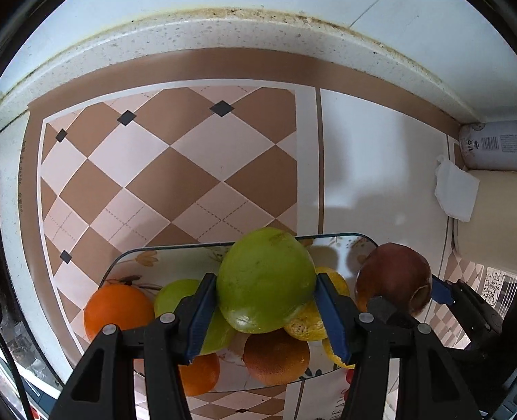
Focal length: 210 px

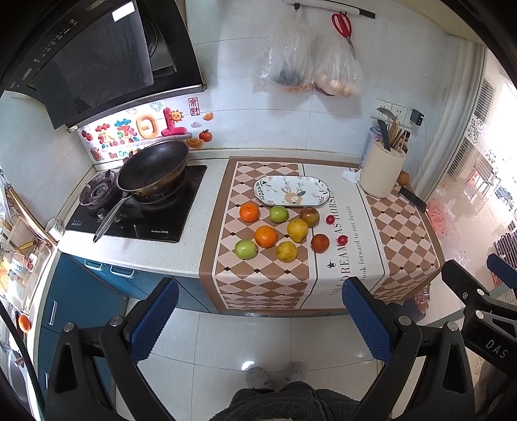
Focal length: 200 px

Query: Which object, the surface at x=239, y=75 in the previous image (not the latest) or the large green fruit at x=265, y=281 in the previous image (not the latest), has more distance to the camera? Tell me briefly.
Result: It would be the surface at x=239, y=75 in the previous image (not the latest).
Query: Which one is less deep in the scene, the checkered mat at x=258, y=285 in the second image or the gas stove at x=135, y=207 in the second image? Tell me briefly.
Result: The checkered mat sits closer.
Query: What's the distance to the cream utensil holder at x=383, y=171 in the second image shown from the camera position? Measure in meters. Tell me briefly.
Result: Close to 0.616 meters.
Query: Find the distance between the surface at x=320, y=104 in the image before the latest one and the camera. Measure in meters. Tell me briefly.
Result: 0.164 meters or so.
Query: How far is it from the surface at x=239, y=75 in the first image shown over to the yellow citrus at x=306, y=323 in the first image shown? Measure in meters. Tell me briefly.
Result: Approximately 0.194 meters.
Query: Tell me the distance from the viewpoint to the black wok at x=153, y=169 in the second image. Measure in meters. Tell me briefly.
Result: About 0.732 meters.
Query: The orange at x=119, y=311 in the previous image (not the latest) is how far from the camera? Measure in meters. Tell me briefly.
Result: That's 0.099 meters.
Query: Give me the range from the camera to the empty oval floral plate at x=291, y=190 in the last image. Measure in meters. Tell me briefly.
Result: It's roughly 0.716 meters from the lens.
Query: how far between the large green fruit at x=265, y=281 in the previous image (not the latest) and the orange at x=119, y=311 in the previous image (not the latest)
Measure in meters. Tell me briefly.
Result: It comes to 0.097 meters.
